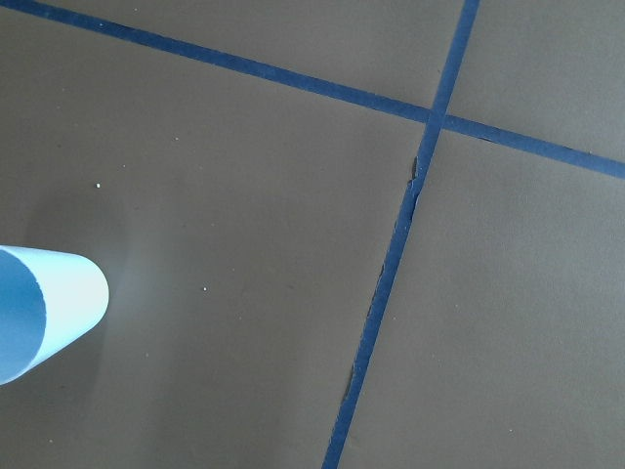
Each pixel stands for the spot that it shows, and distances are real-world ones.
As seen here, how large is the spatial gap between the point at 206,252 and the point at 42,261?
9.9 cm

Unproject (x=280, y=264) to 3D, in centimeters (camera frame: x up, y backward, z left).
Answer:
(-2.2, -31.1, 2.3)

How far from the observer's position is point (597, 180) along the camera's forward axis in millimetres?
297

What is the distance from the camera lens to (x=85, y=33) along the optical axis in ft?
1.04

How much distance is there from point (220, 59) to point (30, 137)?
147 millimetres

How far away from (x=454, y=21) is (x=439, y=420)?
268mm

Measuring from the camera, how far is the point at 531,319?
0.988ft

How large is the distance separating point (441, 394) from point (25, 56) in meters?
0.38

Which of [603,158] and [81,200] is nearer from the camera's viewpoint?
[603,158]

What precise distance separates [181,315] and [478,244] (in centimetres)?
20.9

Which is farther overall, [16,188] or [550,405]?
[16,188]

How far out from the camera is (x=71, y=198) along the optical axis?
1.049 ft

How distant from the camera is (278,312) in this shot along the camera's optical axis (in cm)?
31.2

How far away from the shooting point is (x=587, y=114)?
0.30 meters

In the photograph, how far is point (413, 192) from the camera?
0.30 metres

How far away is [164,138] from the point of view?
315 mm

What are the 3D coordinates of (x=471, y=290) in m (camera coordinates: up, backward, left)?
(-0.039, -0.303, -0.106)

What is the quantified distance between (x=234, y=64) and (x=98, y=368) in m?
0.23

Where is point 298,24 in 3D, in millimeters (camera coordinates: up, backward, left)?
(142, -308, 11)

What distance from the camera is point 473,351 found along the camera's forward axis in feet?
1.00
